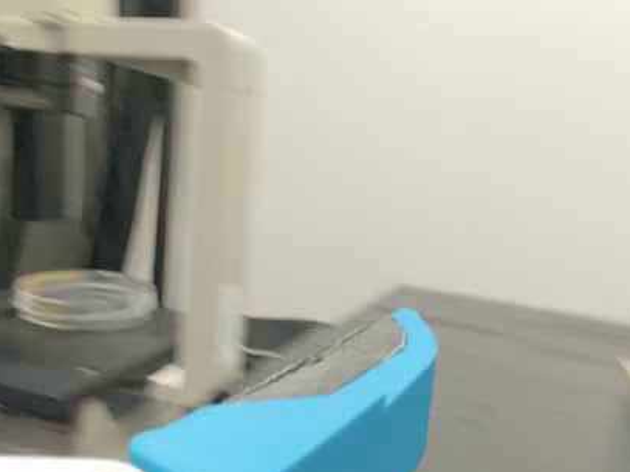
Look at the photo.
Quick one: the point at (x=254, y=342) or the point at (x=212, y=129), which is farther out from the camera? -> The point at (x=254, y=342).
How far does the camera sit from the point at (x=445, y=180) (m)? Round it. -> 0.96 m.
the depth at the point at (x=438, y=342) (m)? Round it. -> 0.64 m.
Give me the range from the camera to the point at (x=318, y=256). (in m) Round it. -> 1.05 m.
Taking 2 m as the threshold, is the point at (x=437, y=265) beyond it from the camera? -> Nope.
